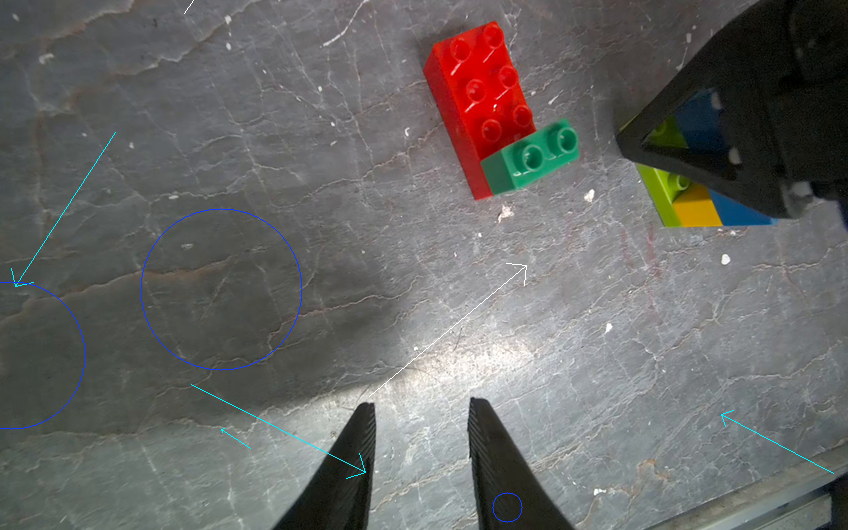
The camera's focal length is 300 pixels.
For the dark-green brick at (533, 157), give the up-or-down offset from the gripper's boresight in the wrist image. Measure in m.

It's 0.069 m up.

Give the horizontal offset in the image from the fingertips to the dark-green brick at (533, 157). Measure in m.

About 0.041 m to the right, I think.

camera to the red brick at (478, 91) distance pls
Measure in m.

The red brick at (478, 91) sits about 0.124 m away.

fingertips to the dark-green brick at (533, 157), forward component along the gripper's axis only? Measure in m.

Roughly 0.051 m.

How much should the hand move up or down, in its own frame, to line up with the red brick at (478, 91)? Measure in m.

Target offset 0.089 m up.

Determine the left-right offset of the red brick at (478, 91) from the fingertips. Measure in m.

0.023 m to the right, more or less.

